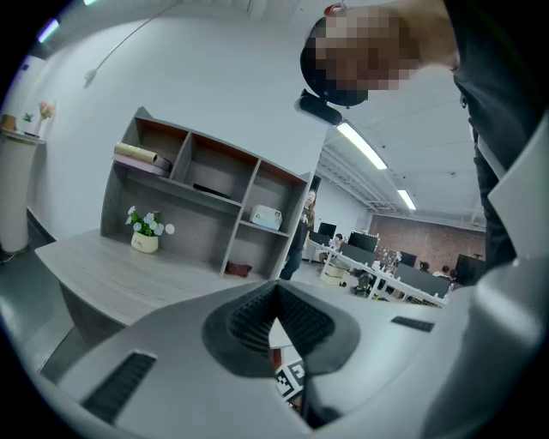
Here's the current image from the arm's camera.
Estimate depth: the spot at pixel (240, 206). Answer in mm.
approx. 505 millimeters
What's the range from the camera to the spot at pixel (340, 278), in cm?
approx. 274.0 centimeters
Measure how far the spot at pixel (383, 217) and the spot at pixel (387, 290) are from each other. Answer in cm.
approx. 318.8 centimeters
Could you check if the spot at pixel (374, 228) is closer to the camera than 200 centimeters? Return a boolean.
false
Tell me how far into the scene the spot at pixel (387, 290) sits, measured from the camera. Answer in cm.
approx. 275.1 centimeters
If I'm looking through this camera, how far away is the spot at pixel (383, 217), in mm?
approx. 4621 millimeters
